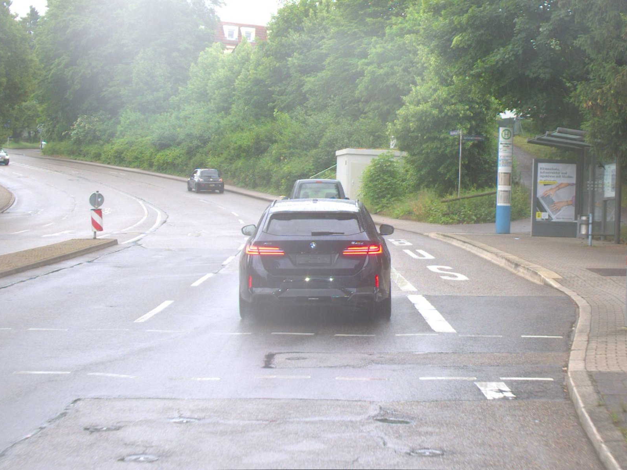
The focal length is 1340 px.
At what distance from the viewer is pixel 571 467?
26.4 ft

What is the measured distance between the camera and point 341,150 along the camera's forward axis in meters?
73.8

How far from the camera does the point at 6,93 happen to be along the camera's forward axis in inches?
2468

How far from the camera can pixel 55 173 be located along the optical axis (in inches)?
1442

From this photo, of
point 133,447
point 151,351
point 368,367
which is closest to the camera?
point 133,447

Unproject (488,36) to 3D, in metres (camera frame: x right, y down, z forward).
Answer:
(5.16, -5.83, 39.66)

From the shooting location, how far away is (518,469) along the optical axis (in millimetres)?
8038

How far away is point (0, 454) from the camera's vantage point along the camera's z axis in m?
8.52

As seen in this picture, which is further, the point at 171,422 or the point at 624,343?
the point at 624,343

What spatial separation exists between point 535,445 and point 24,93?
57671 millimetres

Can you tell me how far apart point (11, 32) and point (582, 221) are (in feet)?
102

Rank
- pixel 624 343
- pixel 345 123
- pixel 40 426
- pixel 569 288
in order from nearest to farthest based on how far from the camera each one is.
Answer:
pixel 40 426
pixel 624 343
pixel 569 288
pixel 345 123

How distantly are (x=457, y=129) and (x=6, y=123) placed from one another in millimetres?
22803

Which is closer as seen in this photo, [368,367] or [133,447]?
[133,447]

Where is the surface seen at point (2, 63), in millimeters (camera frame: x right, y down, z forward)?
(-14432, -7920, 62295)

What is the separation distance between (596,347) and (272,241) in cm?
388

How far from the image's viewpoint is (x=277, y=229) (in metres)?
15.6

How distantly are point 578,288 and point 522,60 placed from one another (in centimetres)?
1736

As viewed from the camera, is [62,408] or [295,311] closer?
[62,408]

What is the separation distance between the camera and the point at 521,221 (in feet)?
140

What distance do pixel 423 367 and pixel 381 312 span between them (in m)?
3.15

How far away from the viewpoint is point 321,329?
50.9ft

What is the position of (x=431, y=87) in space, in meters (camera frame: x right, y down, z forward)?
(5.56, -6.92, 63.10)
